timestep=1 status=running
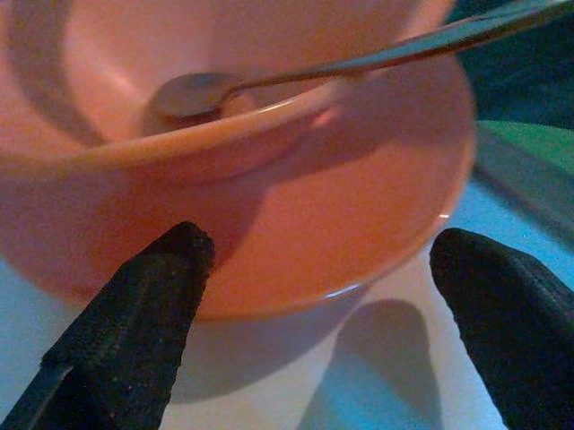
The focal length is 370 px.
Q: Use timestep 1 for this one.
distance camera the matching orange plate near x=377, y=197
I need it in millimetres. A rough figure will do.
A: 118
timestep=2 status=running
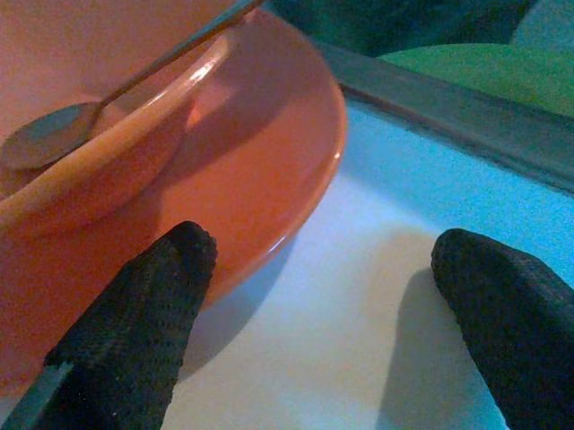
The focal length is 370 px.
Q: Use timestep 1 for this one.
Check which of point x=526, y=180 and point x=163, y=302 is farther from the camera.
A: point x=526, y=180
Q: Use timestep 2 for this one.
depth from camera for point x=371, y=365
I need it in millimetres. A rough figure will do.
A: 98
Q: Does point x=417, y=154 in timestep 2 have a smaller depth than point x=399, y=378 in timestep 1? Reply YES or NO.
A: NO.
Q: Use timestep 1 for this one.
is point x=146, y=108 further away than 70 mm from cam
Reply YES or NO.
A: YES.
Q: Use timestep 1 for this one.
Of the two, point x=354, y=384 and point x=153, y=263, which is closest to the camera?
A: point x=153, y=263
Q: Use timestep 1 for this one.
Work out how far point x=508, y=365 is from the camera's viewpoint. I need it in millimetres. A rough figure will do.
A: 72
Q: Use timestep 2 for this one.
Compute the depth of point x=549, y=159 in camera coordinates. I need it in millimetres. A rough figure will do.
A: 129
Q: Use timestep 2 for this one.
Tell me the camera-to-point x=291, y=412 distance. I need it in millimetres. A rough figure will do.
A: 94
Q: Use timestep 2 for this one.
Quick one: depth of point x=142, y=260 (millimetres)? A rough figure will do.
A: 77
